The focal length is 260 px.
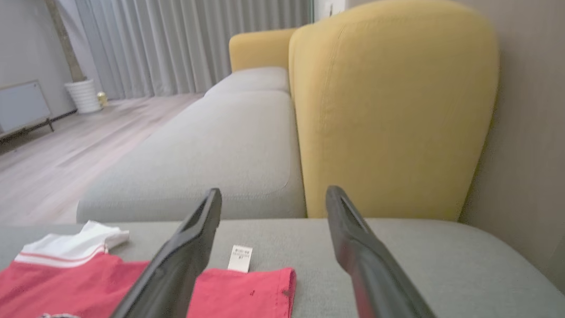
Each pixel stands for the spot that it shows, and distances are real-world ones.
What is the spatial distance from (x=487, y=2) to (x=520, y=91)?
0.616 feet

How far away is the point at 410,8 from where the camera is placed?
40.7 cm

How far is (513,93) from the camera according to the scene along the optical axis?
422 millimetres

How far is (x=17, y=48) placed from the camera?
240.5 centimetres

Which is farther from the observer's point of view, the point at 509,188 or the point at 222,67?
the point at 222,67

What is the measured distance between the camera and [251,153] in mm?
706

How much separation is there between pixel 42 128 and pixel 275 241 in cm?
331.6

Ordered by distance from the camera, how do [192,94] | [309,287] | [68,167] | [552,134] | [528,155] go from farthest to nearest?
[192,94] > [68,167] > [528,155] > [552,134] > [309,287]

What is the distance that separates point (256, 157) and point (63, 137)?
244.0 cm

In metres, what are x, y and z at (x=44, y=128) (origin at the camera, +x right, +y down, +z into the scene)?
(-2.496, -0.327, 2.570)

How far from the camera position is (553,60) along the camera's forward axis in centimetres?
35.6

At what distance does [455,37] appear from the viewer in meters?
0.395

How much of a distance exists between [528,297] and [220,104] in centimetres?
115.1

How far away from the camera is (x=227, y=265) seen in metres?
0.328

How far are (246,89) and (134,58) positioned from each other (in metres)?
2.803

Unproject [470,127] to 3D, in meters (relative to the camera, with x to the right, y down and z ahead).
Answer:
(0.309, -0.052, 0.439)

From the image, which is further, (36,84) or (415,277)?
(36,84)

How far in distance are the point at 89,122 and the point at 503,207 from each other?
3303mm

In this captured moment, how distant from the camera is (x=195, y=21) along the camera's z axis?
3.315 metres

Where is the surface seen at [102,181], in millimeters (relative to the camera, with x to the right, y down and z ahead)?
(-459, 56, 634)

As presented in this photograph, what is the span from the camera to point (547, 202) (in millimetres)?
365

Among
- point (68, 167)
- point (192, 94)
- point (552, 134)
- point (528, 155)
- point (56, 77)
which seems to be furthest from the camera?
point (192, 94)

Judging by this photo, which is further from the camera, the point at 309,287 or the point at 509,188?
the point at 509,188
